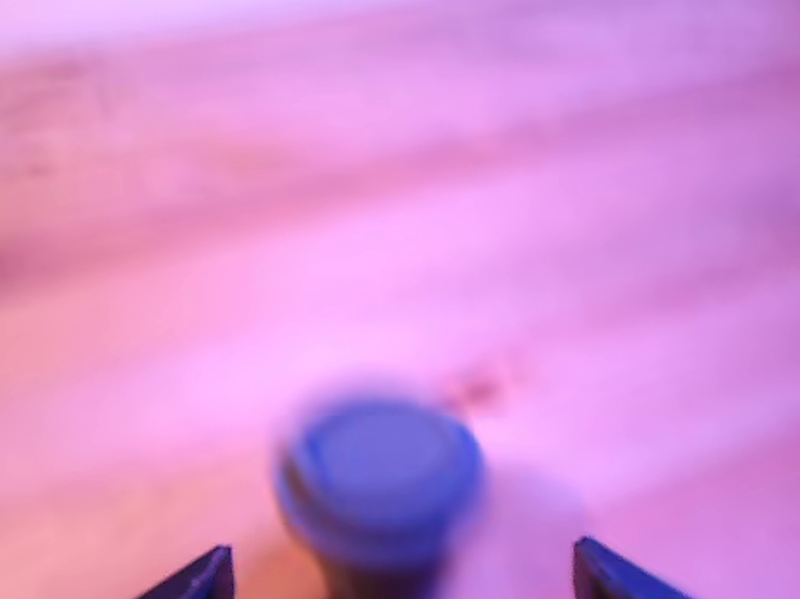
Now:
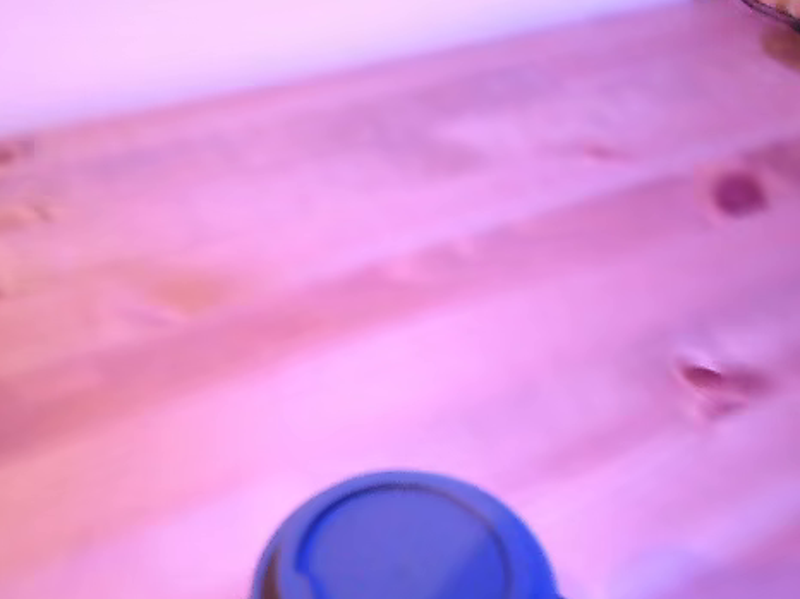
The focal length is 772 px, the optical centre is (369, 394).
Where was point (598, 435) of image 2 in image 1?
[709, 275]
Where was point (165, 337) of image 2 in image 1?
[216, 197]
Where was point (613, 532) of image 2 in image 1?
[731, 363]
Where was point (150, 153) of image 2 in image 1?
[218, 63]
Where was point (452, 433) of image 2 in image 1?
[530, 274]
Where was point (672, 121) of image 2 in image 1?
[783, 22]
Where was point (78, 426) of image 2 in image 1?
[114, 267]
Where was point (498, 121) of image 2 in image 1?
[587, 27]
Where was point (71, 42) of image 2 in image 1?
out of view
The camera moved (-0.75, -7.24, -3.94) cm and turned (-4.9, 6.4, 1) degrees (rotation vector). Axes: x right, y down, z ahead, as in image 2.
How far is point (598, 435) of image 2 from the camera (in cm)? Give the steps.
Same point in image 1: (709, 275)
Lens distortion: small
With the camera's turn undone = (709, 275) rotated by (4.9, -6.4, -1) degrees = (613, 208)
Shift in y = 208 - 435 = -227 px
Pixels from centre = 208 - 394 = -186 px
Depth = (focal length * move down - pixels from centre * move ahead) / shift = (772 * (-7.24) - (-186) * (-3.94)) / (-227) = (-5589.28 - 732.84) / (-227) = -6322.12 / (-227) = 27.9 cm
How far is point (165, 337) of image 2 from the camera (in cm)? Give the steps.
Same point in image 1: (216, 197)
Lens distortion: small
With the camera's turn undone = (216, 197) rotated by (4.9, -6.4, -1) degrees = (114, 121)
Shift in y = 121 - 337 = -216 px
Pixels from centre = 121 - 394 = -273 px
Depth = (focal length * move down - pixels from centre * move ahead) / shift = (772 * (-7.24) - (-273) * (-3.94)) / (-216) = (-5589.28 - 1075.62) / (-216) = -6664.9 / (-216) = 30.9 cm
